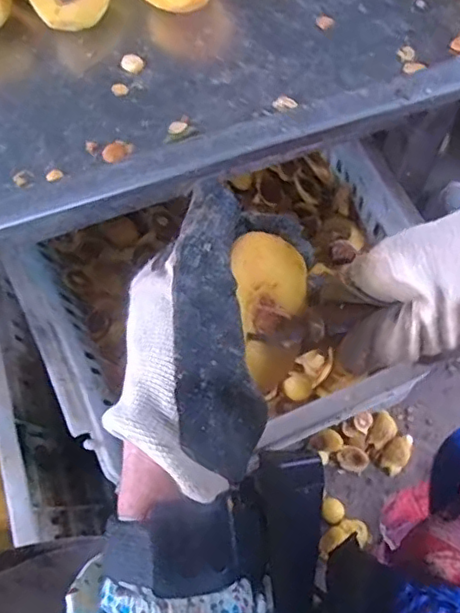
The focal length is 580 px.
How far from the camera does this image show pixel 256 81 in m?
0.447

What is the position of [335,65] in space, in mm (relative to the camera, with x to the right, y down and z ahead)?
(81, -185, 445)

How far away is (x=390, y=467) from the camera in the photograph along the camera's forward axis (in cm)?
72.4

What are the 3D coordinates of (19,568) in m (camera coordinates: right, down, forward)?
(-0.128, 0.159, 0.357)

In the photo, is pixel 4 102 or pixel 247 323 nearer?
pixel 247 323

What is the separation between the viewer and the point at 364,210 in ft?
2.026

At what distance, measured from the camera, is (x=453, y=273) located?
24.9 cm

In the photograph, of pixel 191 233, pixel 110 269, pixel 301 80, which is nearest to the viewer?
pixel 191 233

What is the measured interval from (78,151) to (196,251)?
0.762 feet

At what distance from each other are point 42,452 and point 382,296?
17.69 inches

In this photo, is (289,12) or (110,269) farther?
(110,269)

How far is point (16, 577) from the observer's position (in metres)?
0.348

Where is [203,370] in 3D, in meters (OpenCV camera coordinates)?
(-0.011, 0.027, 0.243)

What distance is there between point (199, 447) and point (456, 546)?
0.385ft

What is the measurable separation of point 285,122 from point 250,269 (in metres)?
0.137

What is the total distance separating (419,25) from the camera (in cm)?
44.8

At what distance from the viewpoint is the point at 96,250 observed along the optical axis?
25.68 inches

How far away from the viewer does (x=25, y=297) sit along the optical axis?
54.2 centimetres

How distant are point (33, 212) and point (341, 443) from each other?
19.49 inches

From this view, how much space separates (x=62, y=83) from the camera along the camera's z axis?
1.530ft

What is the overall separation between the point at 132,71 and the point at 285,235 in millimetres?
247

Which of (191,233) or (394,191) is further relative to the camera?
(394,191)

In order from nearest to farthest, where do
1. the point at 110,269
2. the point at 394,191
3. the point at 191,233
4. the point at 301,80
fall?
the point at 191,233 → the point at 301,80 → the point at 394,191 → the point at 110,269
